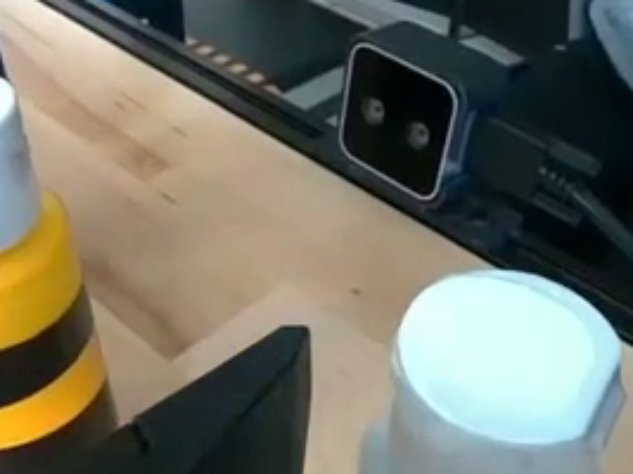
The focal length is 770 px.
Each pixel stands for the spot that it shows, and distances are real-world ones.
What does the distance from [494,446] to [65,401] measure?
0.097 m

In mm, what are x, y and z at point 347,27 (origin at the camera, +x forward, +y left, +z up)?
(2146, -92, 582)

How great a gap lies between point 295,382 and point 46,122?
0.753ft

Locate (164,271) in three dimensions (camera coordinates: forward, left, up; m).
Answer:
(0.235, 0.044, -0.010)

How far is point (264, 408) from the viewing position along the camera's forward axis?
0.083m

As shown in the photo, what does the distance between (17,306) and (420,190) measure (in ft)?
0.465

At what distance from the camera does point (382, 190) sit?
25.9 centimetres

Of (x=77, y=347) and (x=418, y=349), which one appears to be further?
(x=77, y=347)

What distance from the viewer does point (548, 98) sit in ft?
2.426

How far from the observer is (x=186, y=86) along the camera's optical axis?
1.033ft

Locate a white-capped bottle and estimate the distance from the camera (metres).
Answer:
(480, 453), 0.081 metres

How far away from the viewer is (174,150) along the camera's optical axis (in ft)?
0.926

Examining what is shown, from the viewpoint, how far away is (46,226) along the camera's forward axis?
135 mm

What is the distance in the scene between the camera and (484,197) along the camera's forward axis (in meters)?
0.241

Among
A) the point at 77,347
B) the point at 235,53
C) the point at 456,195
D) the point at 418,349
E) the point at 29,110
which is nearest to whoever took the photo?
the point at 418,349

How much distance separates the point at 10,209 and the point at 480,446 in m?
0.083

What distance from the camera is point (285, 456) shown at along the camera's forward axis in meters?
0.092

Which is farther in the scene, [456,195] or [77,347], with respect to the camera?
[456,195]
